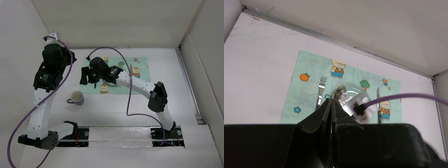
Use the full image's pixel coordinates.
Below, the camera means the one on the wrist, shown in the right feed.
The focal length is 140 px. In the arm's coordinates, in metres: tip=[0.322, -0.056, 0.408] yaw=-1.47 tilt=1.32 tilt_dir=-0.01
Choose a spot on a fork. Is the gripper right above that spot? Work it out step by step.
Fork: pixel (321, 91)
Going straight down, the gripper lands at: (295, 131)
Gap right in the picture ≈ 0.091 m
Gap up in the picture ≈ 0.160 m
Picture right, in the arm's axes = (cos(yaw), sin(yaw)) = (cos(-1.47), sin(-1.47)) = (0.101, -0.995)
Picture up, in the arm's axes = (-sin(yaw), cos(yaw)) = (0.995, 0.101)
Move = gap right × picture right + gap up × picture up = 0.091 × (0.101, -0.995) + 0.160 × (0.995, 0.101) = (0.168, -0.074) m
New position = tip + move = (0.322, -0.056) + (0.168, -0.074) = (0.490, -0.130) m
Length of the move = √(0.168² + (-0.074)²) = 0.184 m
Lined up (within 0.02 m)? 0.184 ≥ 0.02, so no
